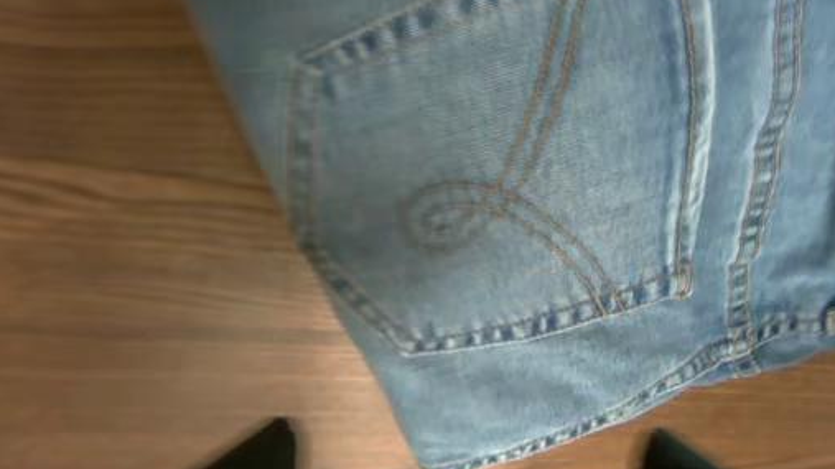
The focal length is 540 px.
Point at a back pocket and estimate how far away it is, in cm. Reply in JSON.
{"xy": [501, 114], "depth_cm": 21.4}
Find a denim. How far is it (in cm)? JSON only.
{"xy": [620, 158], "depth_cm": 23.1}
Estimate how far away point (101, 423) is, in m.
0.253
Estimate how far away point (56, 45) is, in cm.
17.8
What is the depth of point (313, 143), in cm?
20.8
